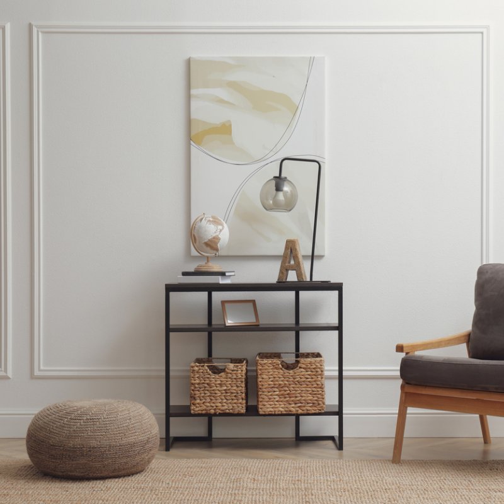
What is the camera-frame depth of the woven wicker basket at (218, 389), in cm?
316.4
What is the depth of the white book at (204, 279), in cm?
332.0
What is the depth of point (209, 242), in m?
3.27
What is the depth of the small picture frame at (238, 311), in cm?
334.8
